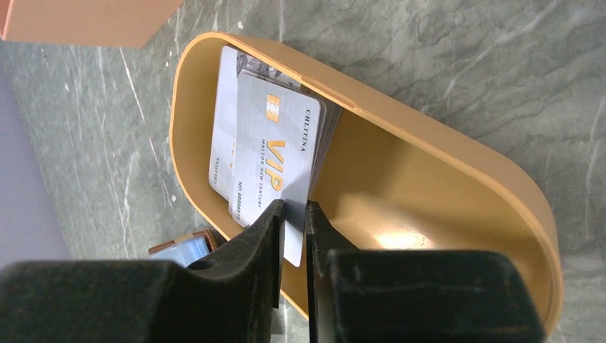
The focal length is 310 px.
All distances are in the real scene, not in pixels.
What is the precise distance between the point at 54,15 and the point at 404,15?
209 mm

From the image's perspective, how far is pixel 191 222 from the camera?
0.284 meters

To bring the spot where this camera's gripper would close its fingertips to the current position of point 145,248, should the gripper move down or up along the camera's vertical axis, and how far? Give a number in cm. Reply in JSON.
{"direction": "down", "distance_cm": 7.4}

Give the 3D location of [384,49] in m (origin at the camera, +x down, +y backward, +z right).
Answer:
(-0.054, -0.139, 0.034)

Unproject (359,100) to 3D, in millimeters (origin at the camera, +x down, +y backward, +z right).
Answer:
(-25, -112, 18)

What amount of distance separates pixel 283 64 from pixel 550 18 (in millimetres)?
93

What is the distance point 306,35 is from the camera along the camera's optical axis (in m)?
0.162

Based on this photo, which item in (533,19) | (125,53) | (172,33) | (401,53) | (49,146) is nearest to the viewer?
(533,19)

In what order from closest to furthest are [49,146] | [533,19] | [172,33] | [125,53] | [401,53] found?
[533,19], [401,53], [172,33], [125,53], [49,146]

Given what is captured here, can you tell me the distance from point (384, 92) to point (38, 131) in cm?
66.0

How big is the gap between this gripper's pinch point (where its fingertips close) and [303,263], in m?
0.037

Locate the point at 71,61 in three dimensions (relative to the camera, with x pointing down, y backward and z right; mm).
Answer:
(-133, -374, -289)

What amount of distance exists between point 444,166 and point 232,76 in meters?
0.109

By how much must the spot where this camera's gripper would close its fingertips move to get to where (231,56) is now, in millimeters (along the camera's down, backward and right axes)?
(-75, -4, -33)

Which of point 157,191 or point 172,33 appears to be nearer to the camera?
point 172,33

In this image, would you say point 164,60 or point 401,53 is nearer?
point 401,53

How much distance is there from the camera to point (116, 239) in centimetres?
42.7

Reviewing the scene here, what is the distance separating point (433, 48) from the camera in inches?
4.97

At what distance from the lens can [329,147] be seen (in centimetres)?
16.5

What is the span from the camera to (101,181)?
0.408m

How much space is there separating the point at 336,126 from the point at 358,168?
0.024 metres

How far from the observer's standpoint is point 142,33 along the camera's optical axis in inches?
9.52

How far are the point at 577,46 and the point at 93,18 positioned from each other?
0.855ft

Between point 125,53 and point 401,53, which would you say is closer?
point 401,53

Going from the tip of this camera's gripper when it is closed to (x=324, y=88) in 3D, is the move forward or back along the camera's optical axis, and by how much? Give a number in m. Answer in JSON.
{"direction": "back", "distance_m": 0.035}

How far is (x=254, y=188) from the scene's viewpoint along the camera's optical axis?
161mm

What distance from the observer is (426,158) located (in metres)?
0.135
